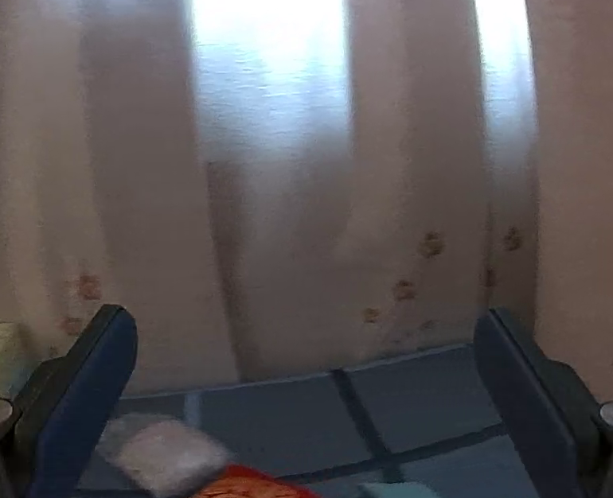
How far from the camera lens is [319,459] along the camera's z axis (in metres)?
0.259

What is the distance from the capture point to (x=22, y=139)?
26.4 cm

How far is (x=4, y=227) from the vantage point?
11.29 inches

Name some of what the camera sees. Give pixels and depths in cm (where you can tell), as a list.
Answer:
- clear packet [163,450]
- counter [426,418]: 28.5 cm

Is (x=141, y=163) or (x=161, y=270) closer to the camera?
(x=141, y=163)

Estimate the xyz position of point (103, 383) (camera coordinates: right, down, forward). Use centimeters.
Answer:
(-4.1, 2.9, 9.2)

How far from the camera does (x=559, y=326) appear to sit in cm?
25.8

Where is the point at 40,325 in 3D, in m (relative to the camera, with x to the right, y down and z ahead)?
(-0.189, 0.061, 0.313)

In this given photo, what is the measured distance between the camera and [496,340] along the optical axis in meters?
0.098

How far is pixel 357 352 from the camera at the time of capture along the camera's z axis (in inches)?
14.04

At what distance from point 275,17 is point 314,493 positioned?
10.28 inches

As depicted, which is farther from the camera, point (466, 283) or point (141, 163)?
point (466, 283)

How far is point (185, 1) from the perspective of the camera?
25.5 centimetres

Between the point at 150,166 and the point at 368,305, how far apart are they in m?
0.176

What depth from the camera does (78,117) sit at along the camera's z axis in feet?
0.840

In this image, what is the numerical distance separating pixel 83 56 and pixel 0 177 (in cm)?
10.3

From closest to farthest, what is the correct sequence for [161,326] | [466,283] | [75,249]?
[75,249] < [161,326] < [466,283]

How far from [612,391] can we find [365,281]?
18.0 cm
